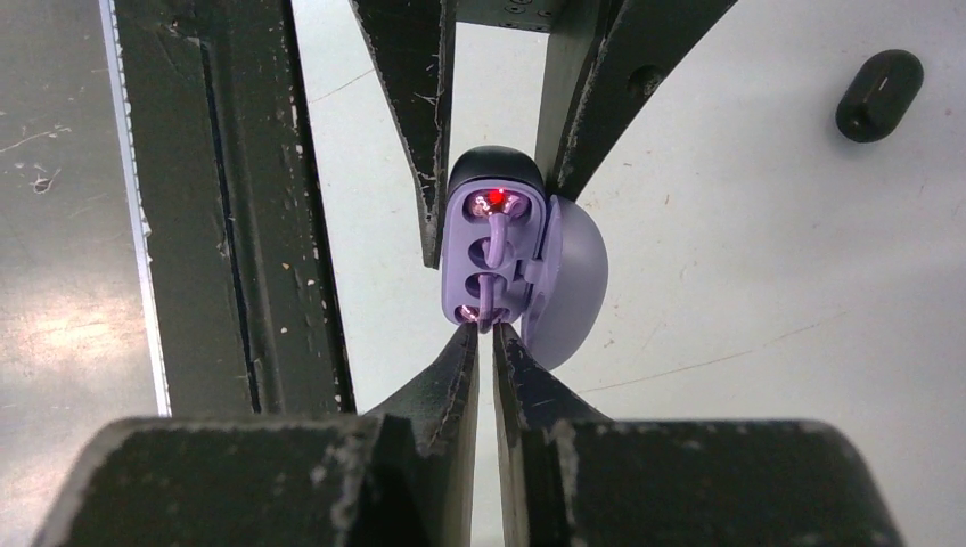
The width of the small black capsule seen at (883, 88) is 0.038m.
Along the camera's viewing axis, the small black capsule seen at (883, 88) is 0.327m out.
